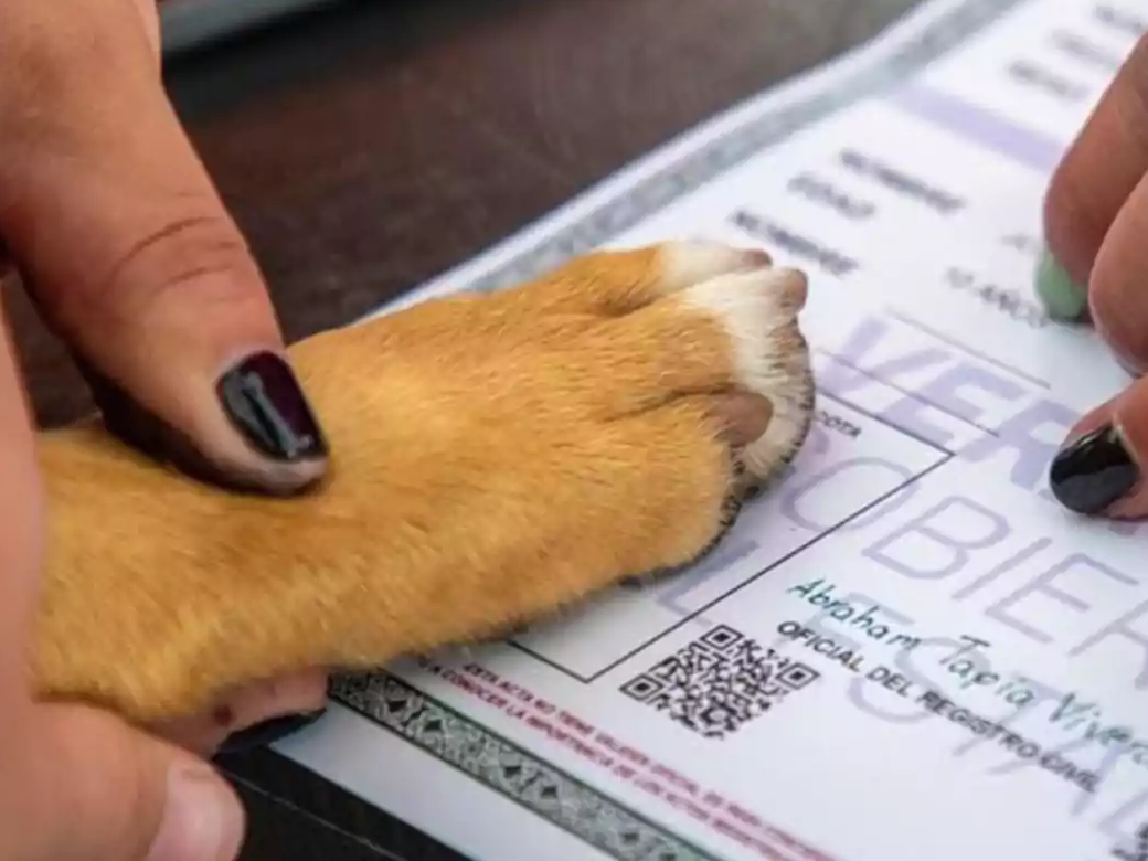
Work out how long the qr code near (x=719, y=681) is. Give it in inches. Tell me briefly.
Best guess, 0.9 in.
